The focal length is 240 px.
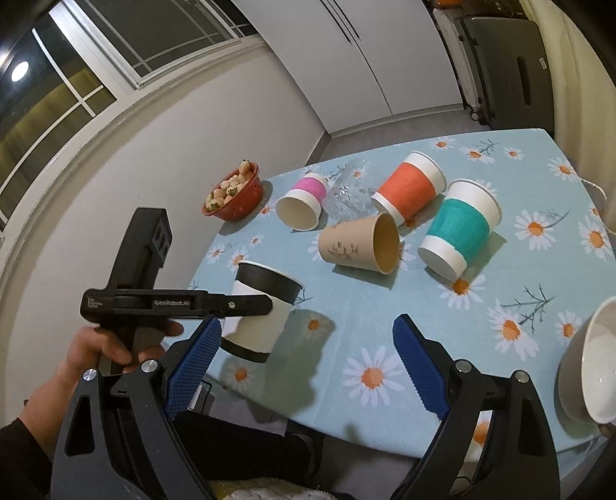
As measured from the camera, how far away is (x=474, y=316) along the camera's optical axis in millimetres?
186

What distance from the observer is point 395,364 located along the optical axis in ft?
0.677

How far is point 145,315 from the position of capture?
0.515 feet

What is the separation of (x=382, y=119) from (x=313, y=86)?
0.524 metres

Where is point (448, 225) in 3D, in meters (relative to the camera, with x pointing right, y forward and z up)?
(0.139, 0.198, 0.029)

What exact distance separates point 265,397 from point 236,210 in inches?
16.37

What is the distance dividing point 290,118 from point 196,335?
4.955 feet

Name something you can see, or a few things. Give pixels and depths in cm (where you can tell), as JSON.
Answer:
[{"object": "grey bowl", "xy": [589, 362]}, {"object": "orange cup", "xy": [410, 187], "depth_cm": 26.4}, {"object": "clear glass", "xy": [349, 192]}, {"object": "brown cup", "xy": [360, 244], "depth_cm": 24.8}, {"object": "pink cup", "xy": [302, 200], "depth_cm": 35.7}, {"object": "teal cup", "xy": [458, 229], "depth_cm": 19.1}]

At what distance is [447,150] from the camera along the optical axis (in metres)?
0.338

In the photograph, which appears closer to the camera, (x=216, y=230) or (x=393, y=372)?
(x=393, y=372)

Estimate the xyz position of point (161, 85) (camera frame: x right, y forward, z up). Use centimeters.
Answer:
(-56.2, 61.1, 66.4)

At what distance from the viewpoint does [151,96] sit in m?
0.594

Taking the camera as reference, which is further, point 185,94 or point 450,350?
point 185,94

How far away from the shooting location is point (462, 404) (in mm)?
50

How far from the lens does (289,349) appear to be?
284mm

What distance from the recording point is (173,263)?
2.432 feet

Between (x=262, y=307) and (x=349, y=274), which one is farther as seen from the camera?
(x=349, y=274)

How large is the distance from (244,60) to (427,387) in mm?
1529
